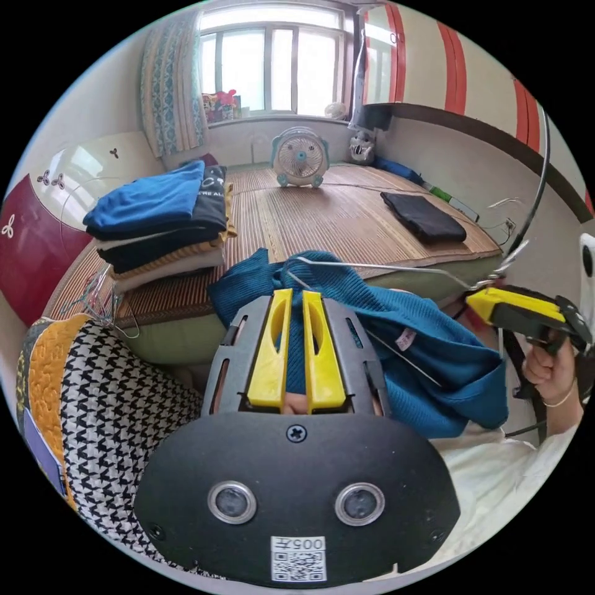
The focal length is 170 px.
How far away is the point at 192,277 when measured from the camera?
0.448 meters

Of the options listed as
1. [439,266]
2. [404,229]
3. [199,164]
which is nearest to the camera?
[199,164]

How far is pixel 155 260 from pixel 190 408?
0.442m

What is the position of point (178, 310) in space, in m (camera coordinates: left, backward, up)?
(0.300, -0.374, -0.022)

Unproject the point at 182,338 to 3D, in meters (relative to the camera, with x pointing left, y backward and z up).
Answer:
(0.279, -0.356, -0.089)

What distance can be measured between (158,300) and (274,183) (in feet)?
3.123

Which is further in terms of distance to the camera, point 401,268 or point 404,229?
point 404,229

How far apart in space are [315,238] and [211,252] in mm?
328

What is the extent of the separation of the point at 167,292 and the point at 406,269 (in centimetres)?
71.2

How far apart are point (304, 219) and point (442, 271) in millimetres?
563

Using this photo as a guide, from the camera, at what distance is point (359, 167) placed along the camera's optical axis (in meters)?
1.503

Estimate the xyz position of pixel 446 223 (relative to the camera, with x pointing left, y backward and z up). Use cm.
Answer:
(-70.0, -60.4, 37.0)

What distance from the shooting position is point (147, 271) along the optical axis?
0.334m

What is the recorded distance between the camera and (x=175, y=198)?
272 millimetres

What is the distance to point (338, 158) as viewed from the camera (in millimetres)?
1687

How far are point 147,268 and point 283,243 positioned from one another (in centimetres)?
38.7

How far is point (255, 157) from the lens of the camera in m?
1.536

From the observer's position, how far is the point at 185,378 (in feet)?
1.606

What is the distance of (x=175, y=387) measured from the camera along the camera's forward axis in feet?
1.309

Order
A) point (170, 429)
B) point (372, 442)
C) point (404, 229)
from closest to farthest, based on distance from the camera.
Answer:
point (372, 442) < point (170, 429) < point (404, 229)

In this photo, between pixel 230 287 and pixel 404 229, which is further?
pixel 404 229

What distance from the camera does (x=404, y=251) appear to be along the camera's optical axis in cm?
52.9
